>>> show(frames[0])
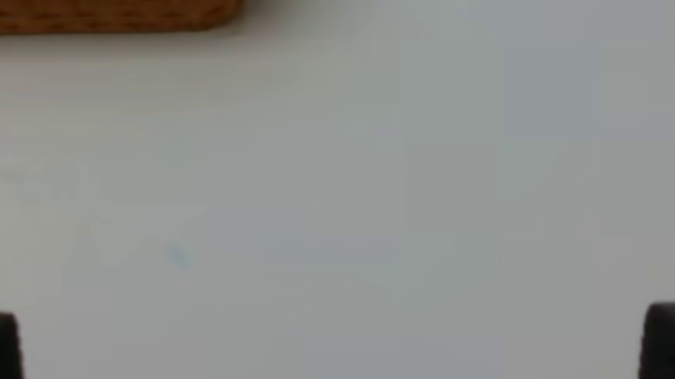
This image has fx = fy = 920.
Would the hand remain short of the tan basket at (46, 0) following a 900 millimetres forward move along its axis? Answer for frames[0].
no
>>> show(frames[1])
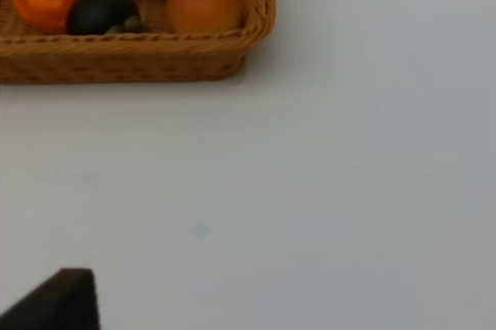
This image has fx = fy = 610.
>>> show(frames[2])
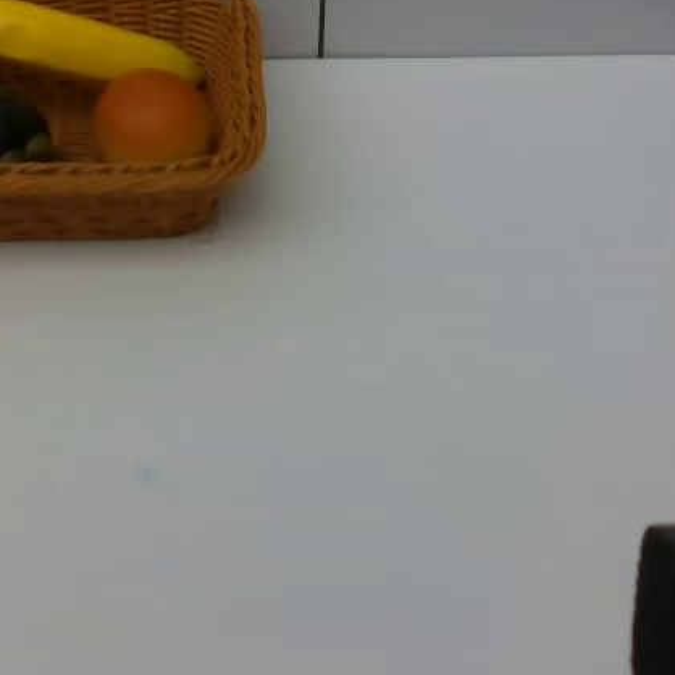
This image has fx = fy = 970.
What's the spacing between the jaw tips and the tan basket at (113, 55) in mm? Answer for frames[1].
409
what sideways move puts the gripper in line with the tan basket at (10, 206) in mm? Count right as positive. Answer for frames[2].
-141
